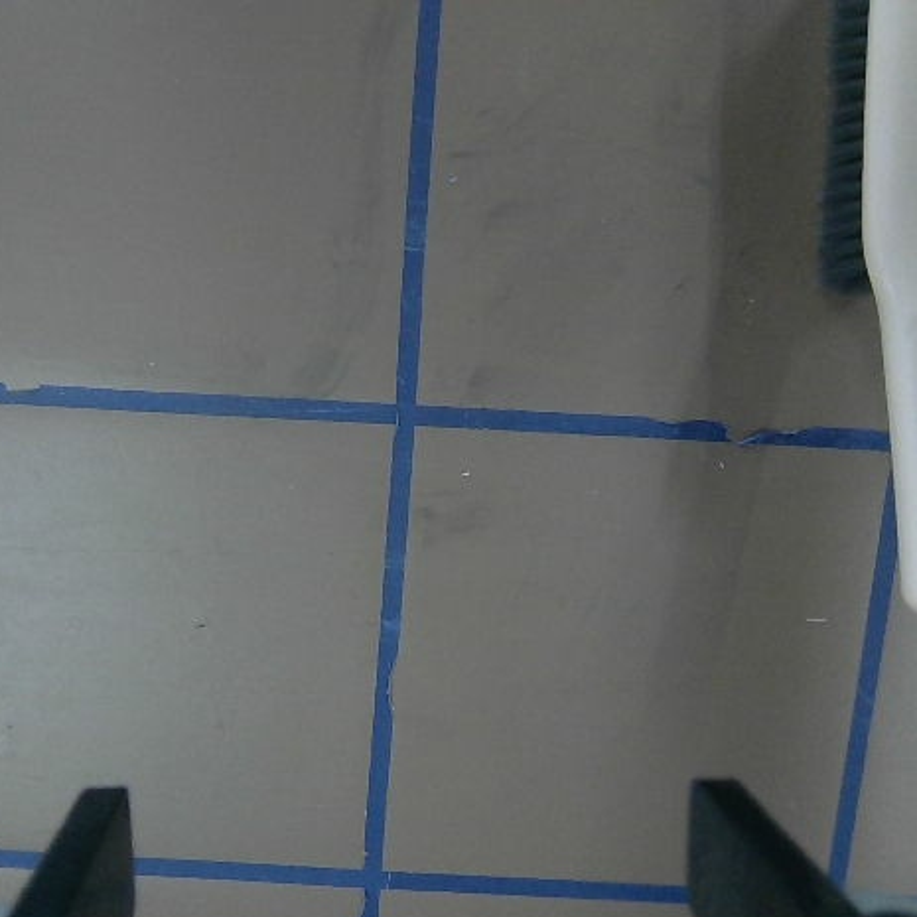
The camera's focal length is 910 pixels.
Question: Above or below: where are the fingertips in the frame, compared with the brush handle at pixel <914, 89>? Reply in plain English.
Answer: In the frame, the fingertips are below the brush handle at pixel <914, 89>.

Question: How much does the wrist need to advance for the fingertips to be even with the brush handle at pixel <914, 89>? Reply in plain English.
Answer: The approach-axis offset between the TCP and the brush handle at pixel <914, 89> is 8.5 inches.

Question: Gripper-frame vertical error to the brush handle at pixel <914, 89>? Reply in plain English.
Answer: For the arm to point straight at the brush handle at pixel <914, 89>, its up/down shift in the gripper's own frame is 7.5 inches up.

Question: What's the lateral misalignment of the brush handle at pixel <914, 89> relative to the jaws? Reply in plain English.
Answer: The sideways correction needed to align the end effector with the brush handle at pixel <914, 89> is 8.5 inches right.

